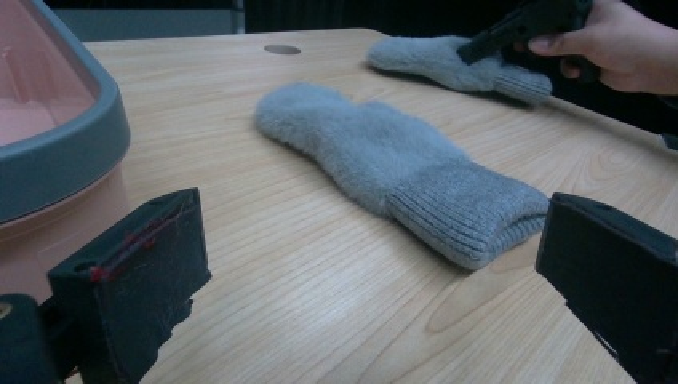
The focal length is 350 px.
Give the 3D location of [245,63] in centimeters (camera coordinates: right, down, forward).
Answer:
(-11.2, -15.5, 41.5)

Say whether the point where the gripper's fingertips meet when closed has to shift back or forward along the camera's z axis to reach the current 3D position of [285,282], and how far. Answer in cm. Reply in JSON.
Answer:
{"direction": "forward", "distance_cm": 5.2}

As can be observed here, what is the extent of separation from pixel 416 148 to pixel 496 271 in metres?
0.095

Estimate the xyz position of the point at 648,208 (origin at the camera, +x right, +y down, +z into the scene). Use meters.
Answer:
(0.236, 0.013, 0.262)

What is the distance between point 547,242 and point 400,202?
11.3 centimetres

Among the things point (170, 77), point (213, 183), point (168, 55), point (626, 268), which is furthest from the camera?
point (168, 55)

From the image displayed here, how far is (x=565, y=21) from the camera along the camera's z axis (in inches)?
13.37

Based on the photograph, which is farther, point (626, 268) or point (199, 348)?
point (199, 348)

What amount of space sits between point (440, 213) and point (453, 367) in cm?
7.4

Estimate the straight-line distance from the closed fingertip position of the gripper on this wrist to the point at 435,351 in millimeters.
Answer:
75

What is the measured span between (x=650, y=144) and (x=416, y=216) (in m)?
0.351

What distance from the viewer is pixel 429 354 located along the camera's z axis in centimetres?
14.5

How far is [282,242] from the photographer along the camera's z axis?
0.186m

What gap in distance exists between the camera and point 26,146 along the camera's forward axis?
7.6 cm

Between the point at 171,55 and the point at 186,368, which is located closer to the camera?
the point at 186,368

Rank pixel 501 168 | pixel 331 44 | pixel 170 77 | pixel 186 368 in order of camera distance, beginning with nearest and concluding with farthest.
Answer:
1. pixel 186 368
2. pixel 501 168
3. pixel 170 77
4. pixel 331 44

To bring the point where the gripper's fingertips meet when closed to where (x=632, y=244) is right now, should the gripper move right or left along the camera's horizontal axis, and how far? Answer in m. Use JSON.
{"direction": "right", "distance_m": 0.047}

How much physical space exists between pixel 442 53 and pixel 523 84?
0.334 feet

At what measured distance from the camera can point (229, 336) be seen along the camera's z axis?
0.459 ft

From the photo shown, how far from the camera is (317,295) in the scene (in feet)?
0.531

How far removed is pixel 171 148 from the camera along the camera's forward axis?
9.65 inches

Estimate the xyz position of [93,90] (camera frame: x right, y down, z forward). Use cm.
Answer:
(-8.4, -3.5, 11.7)

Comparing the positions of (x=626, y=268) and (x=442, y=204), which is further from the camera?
(x=442, y=204)

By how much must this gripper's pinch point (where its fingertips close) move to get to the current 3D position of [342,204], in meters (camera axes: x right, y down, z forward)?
(-0.007, 0.000, 0.106)

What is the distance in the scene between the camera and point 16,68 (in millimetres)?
252

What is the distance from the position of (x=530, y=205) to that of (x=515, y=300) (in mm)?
52

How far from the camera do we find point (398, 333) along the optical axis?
0.151 meters
